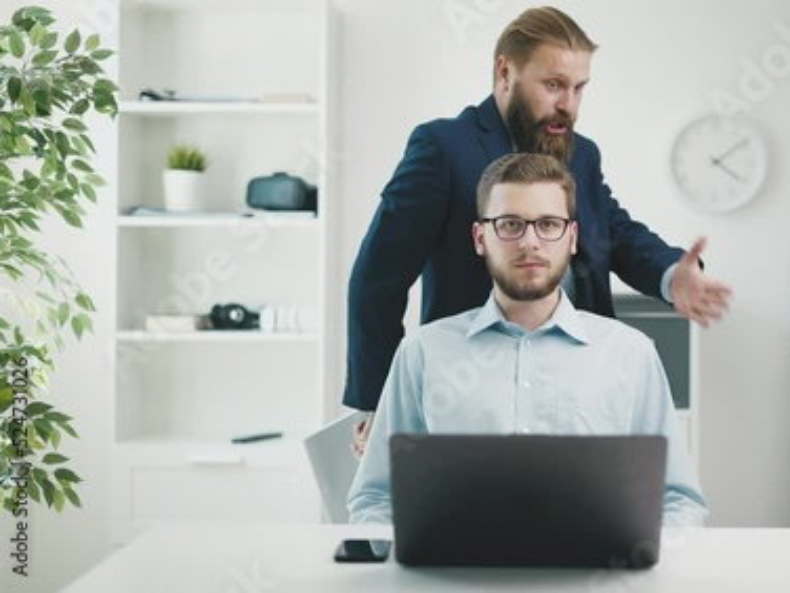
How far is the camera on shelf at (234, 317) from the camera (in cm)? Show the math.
Edge pixels: (208, 316), (259, 316)
Real size across the line of sight ≈ 16.8 cm
Apparent size = 259 - 208 = 51 px
Focal length ≈ 1110 px
Depth = focal length · real size / apparent size = 1110 · 16.8 / 51 = 365.6 cm
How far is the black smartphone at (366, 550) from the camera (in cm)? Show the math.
Edge pixels: (335, 550), (390, 550)
Real size across the line of sight ≈ 6.7 cm
Apparent size = 390 - 335 = 55 px
Depth = focal length · real size / apparent size = 1110 · 6.7 / 55 = 135.2 cm
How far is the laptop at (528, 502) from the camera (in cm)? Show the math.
Edge pixels: (392, 501), (663, 501)
Real size across the line of sight ≈ 30.2 cm
Apparent size = 663 - 392 = 271 px
Depth = focal length · real size / apparent size = 1110 · 30.2 / 271 = 123.7 cm
